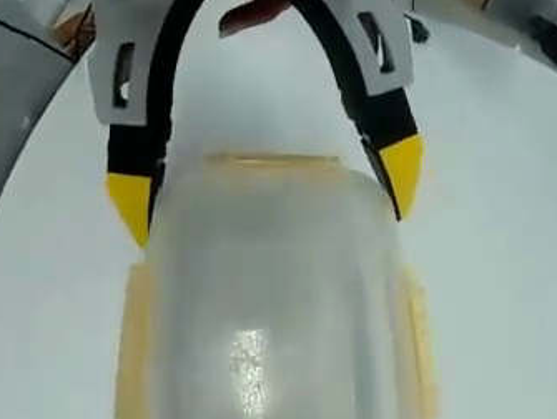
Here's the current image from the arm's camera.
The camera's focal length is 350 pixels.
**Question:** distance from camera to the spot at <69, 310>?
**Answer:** 18.8 centimeters

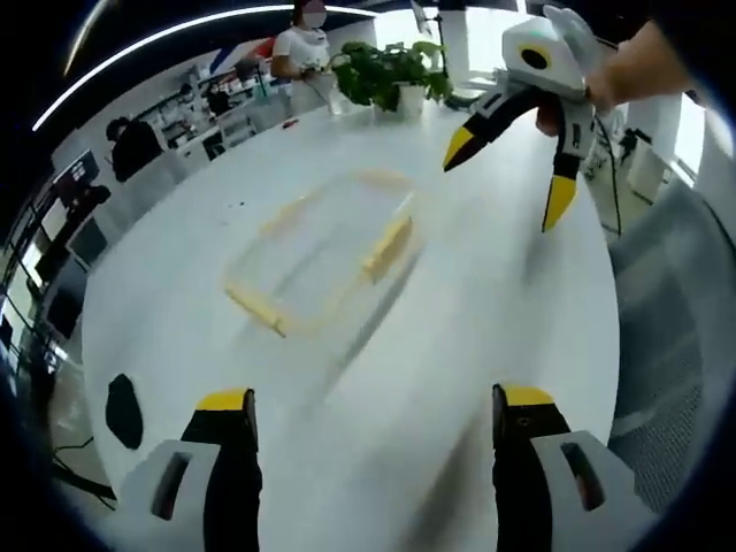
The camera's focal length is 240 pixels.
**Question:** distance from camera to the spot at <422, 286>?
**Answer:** 22.6 centimeters

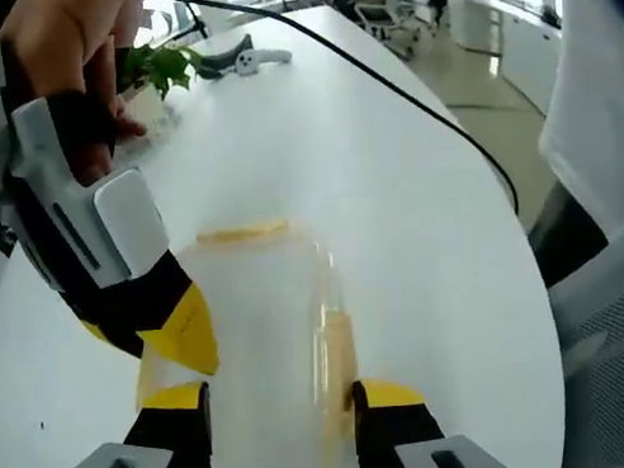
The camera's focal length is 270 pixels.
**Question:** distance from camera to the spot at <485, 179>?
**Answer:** 24.3 centimeters

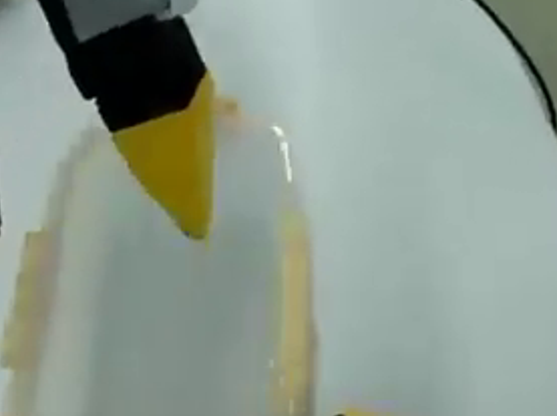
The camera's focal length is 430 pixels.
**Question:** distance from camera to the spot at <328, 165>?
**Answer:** 24.9 centimeters

